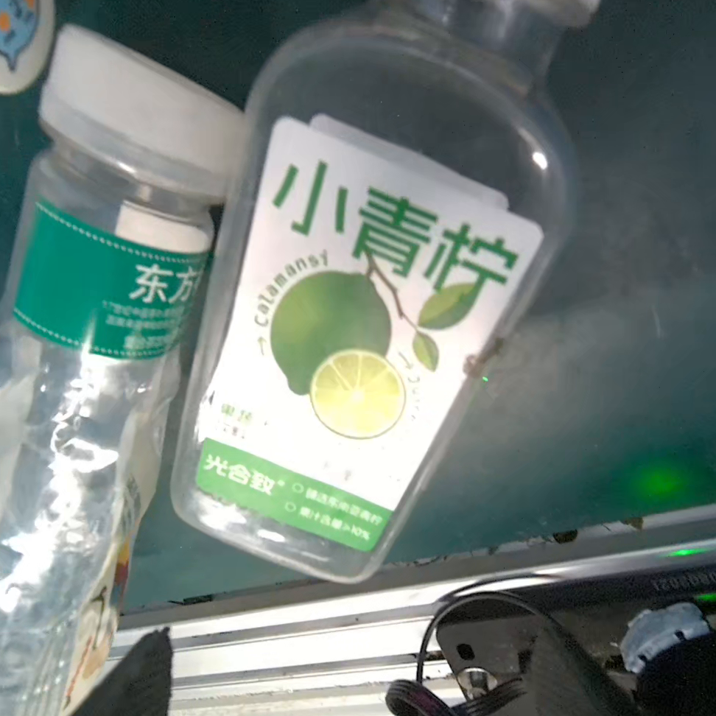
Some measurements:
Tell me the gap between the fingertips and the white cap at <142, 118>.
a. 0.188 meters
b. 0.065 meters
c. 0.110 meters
c
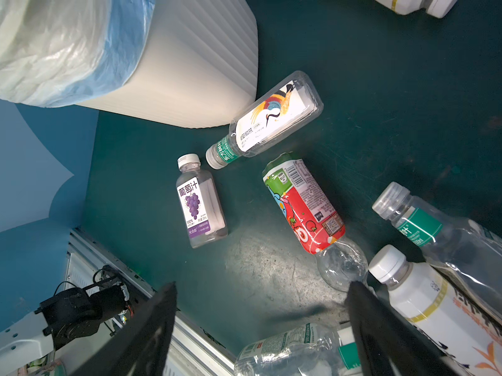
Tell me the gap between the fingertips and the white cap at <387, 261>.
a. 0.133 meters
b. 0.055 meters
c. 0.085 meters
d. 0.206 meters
d
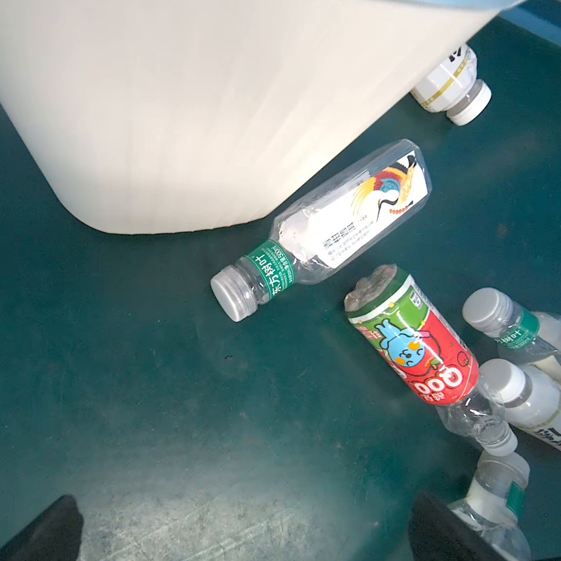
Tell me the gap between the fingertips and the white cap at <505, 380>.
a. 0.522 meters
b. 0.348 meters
b
